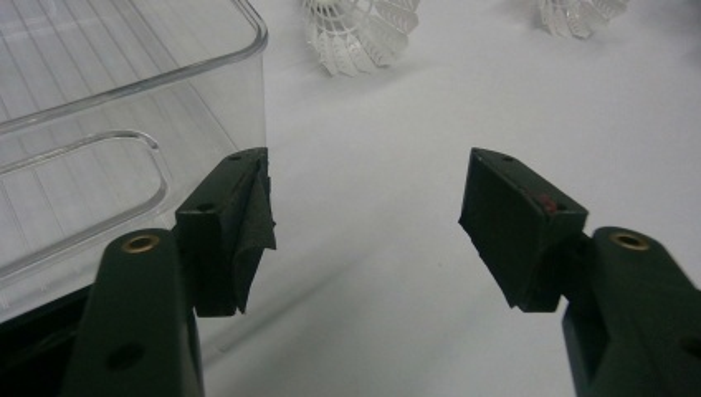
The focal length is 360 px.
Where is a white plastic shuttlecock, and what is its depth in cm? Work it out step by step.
Pixel: (359, 28)
Opposite edges: (308, 38), (407, 38)
Size in pixels = 407 - 308 = 99 px
Physical size ≈ 5.9 cm
Distance from the camera = focal length × physical size / size in pixels = 360 × 5.9 / 99 = 21.5 cm
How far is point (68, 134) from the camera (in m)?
0.156
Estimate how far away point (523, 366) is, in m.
0.136
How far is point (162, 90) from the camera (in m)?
0.177
